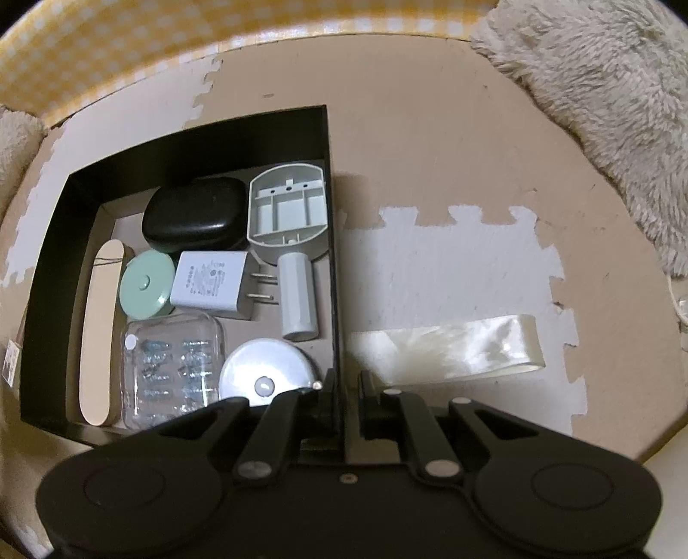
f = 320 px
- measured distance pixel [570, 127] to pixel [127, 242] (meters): 0.418
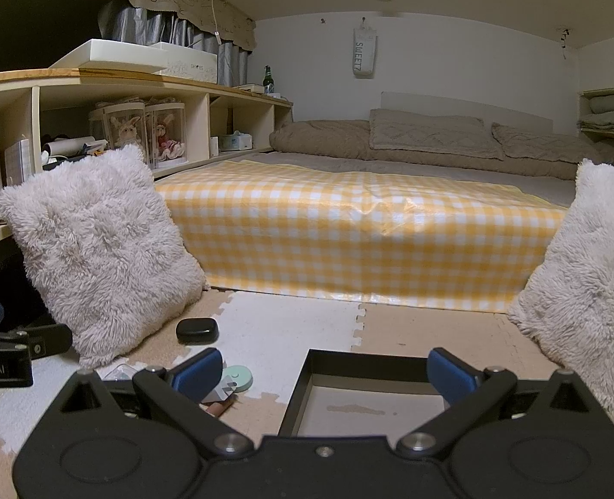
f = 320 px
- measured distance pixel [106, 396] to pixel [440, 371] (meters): 0.112
